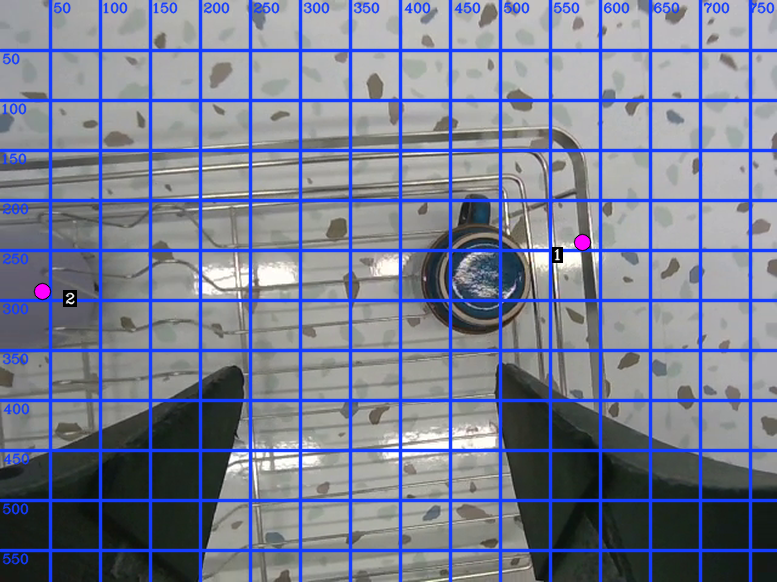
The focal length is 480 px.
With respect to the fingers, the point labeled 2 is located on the left.
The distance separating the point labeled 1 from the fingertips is seven inches.
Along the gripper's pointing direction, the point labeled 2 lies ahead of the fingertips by four inches.
